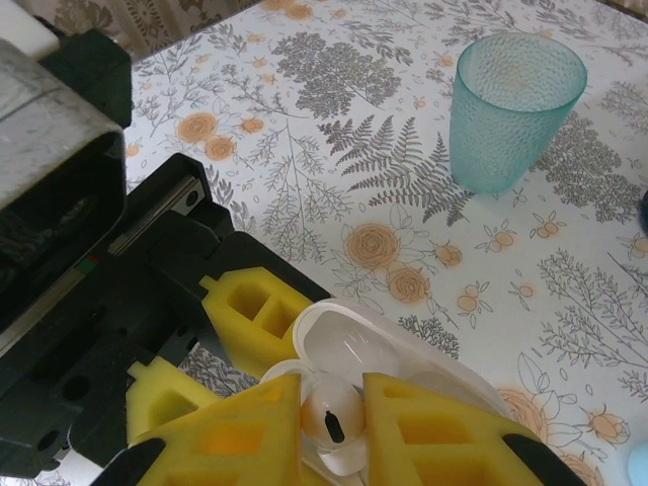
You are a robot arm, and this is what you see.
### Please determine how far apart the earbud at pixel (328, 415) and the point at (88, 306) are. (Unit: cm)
6.8 cm.

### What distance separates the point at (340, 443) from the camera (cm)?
8.6 cm.

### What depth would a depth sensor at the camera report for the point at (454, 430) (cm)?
7.0 cm.

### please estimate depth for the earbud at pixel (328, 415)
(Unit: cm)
8.5 cm.

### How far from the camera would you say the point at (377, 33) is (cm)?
43.5 cm.

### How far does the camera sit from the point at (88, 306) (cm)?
10.2 cm.

